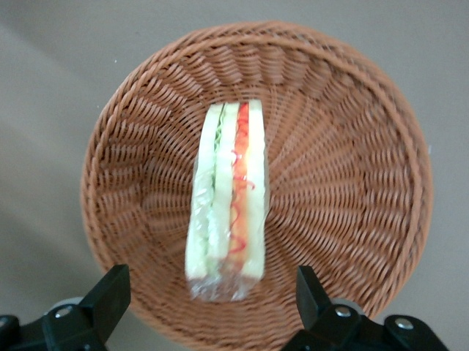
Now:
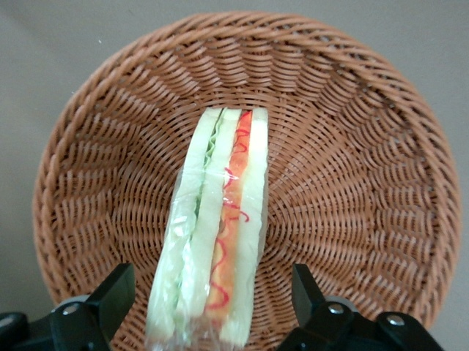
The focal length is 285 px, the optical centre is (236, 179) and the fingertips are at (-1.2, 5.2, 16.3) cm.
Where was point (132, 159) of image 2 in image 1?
[153, 155]
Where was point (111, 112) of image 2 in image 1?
[134, 118]
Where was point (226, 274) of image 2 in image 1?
[241, 227]
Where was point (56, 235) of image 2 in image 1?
[101, 223]
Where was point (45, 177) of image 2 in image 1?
[88, 176]
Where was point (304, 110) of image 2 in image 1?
[292, 97]
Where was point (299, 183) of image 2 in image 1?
[295, 159]
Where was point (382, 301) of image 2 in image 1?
[377, 251]
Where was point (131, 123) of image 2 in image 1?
[150, 125]
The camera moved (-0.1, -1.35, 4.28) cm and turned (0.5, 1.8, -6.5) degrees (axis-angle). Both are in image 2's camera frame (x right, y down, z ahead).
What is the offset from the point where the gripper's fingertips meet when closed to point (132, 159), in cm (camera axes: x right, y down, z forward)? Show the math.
Same point in image 1: (153, 155)
Lens distortion: small, but the point shifts too little to triangulate reliably
Depth ≈ 23.1 cm
Right of the camera = (x − centre x) × depth / focal length = (132 − 236) × 23.1 / 285 = -8.4 cm
Down from the camera = (y − centre y) × depth / focal length = (159 − 179) × 23.1 / 285 = -1.6 cm
From the fingertips = (right, down, depth) − fingertips = (-8.4, -1.6, 23.1) − (-1.2, 5.2, 16.3) = (-7.2, -6.8, 6.8) cm
Is that point where the fingertips would close? no
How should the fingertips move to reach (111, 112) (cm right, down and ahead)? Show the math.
Same point in image 1: (134, 118)
Lens distortion: small
Without the rotation = (134, 118) rotated by (-0.5, -1.8, 6.5) degrees = (132, 108)
Parallax in x = 132 − 111 = 21 px
Pixels from centre = 132 − 236 = -104 px
Depth = (focal length × move right − pixels from centre × move ahead) / parallax = (285 × (-0.1) − (-104) × 4.28) / 21 = (-28.5 − (-445.12)) / 21 = 416.62 / 21 = 19.8 cm
Right of the camera = (x − centre x) × depth / focal length = (111 − 236) × 19.8 / 285 = -8.7 cm
Down from the camera = (y − centre y) × depth / focal length = (112 − 179) × 19.8 / 285 = -4.7 cm
From the fingertips = (right, down, depth) − fingertips = (-8.7, -4.7, 19.8) − (-1.2, 5.2, 16.3) = (-7.5, -9.9, 3.5) cm
Is that point where the fingertips would close? no
